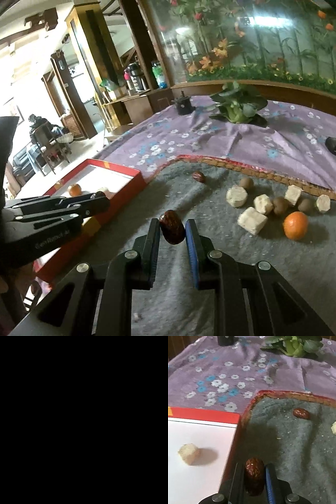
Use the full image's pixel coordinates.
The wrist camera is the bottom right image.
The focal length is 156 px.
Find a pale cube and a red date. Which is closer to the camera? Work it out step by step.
Pale cube: at (188, 453), depth ~ 18.5 cm
Red date: at (254, 477), depth ~ 10.9 cm
Compare the depths: 10.9 < 18.5
Closer to the camera: red date
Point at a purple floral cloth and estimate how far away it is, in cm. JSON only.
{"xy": [230, 377], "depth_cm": 33.7}
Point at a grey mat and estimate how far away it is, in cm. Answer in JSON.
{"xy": [306, 469], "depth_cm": 19.5}
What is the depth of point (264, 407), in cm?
25.9
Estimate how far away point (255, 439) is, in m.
0.23
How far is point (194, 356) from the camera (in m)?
0.41
